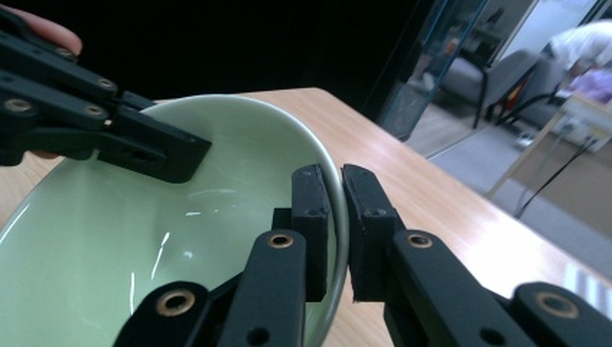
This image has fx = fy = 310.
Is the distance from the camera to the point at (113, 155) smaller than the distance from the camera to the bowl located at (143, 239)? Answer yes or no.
yes
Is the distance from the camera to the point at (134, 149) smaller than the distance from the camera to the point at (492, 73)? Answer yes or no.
yes
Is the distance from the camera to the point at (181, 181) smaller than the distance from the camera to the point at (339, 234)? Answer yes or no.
no
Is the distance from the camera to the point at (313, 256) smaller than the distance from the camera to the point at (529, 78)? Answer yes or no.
yes
